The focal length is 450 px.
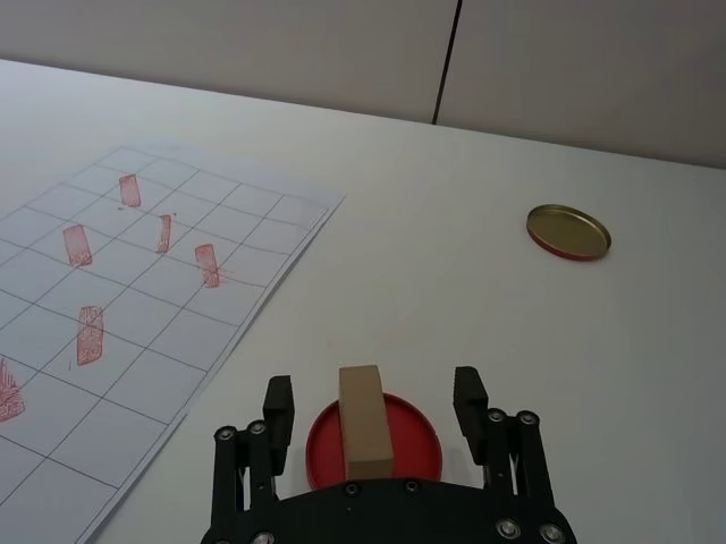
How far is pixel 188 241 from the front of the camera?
0.31 metres

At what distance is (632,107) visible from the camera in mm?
444

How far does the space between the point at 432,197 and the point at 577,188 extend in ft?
0.48

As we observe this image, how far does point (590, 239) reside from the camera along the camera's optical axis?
350mm

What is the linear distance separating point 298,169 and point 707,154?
431mm

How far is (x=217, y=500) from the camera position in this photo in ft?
0.41

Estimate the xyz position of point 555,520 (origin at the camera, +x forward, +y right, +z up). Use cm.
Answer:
(10.2, 4.5, -5.7)

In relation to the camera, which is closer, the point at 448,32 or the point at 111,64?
the point at 448,32

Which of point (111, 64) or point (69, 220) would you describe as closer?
point (69, 220)

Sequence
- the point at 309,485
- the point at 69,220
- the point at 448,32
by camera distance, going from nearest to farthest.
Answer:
the point at 309,485 → the point at 69,220 → the point at 448,32

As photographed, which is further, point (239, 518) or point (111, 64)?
point (111, 64)

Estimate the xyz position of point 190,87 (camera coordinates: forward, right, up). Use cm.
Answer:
(48.3, -18.6, 20.1)

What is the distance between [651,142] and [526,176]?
0.547ft

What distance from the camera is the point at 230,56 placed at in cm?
45.4

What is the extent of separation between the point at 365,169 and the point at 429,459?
26.4 centimetres

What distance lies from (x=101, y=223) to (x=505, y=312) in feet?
0.93

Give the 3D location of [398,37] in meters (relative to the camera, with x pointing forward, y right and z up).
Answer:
(0.423, 0.035, 0.223)

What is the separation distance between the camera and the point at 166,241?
304 millimetres

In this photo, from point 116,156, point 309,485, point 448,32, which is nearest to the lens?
point 309,485

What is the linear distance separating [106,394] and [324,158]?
0.26 m

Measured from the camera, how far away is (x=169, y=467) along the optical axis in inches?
7.93

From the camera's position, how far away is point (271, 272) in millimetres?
295

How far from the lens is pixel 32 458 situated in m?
0.20
